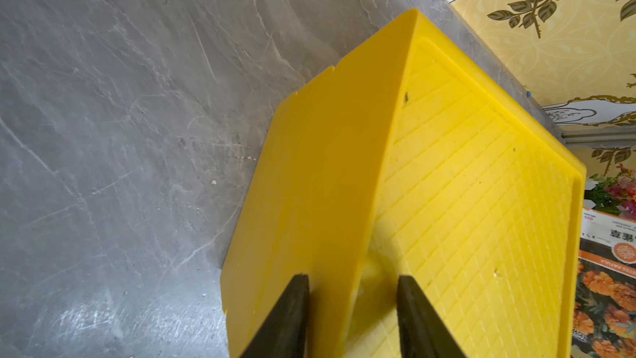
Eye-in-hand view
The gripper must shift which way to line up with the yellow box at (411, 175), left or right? I'm going with right.
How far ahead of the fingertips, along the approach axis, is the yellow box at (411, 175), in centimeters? Still 2.5 cm.
